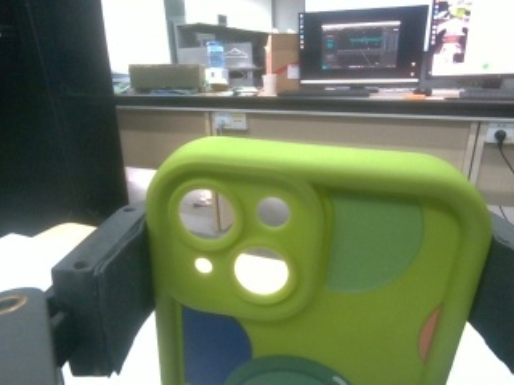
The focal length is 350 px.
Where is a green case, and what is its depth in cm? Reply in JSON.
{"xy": [317, 294], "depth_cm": 8.4}
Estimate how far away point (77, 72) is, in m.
1.304
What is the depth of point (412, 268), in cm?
8.0
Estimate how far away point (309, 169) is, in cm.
7.4
